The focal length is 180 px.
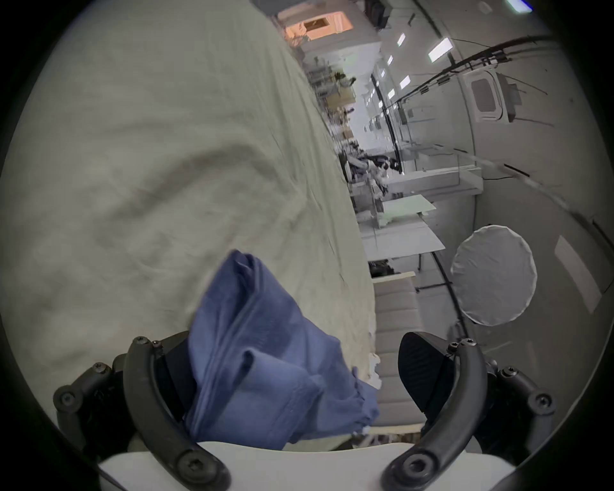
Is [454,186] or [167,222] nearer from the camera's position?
[167,222]

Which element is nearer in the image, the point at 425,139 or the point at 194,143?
the point at 194,143

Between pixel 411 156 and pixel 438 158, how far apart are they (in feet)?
4.276

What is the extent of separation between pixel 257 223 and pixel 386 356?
1176 millimetres

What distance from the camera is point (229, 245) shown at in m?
0.122

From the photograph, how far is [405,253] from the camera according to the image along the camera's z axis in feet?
9.381

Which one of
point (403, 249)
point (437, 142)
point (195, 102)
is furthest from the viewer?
point (437, 142)

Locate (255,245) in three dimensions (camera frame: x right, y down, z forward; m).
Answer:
(-0.044, -0.001, 0.151)

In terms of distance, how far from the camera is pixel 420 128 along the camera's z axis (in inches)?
230.02

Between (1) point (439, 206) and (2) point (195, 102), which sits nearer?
(2) point (195, 102)

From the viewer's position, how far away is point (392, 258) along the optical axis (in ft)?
9.498

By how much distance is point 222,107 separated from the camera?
124 mm

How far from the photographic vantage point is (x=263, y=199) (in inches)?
6.79

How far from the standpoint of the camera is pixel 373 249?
3.356 meters

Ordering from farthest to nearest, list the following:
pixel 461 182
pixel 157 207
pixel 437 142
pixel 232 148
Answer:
pixel 437 142
pixel 461 182
pixel 232 148
pixel 157 207

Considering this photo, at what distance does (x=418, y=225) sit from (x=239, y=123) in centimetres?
423.4

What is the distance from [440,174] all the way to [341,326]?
6.913 metres

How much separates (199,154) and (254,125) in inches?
4.14

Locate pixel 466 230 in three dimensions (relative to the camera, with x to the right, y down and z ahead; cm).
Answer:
(705.9, -71.2, 605.9)

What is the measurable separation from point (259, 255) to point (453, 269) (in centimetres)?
179.0

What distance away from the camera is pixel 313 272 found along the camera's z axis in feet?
0.873

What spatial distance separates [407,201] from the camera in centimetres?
425.4

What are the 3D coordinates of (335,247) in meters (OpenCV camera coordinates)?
(0.067, 0.004, 0.426)
